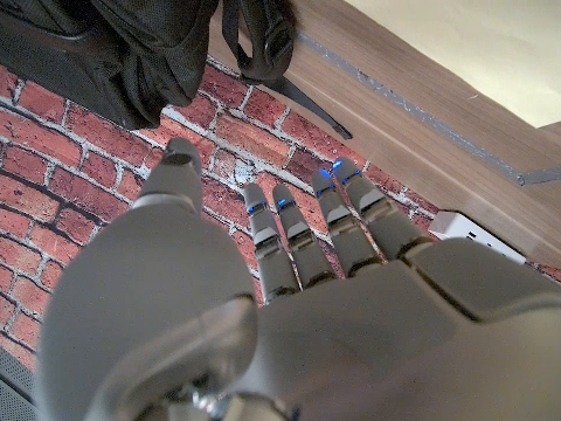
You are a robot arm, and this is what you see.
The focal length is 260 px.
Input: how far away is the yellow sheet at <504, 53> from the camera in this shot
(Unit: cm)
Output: Around 15.3 centimetres
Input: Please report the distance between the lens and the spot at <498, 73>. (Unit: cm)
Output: Around 16.8 centimetres
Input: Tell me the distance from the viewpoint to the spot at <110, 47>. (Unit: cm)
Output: Around 20.7 centimetres
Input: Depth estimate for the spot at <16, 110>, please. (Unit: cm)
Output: Around 59.2 centimetres
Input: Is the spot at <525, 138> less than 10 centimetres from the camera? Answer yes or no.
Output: No
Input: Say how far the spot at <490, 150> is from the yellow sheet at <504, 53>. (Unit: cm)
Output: Around 11.9 centimetres
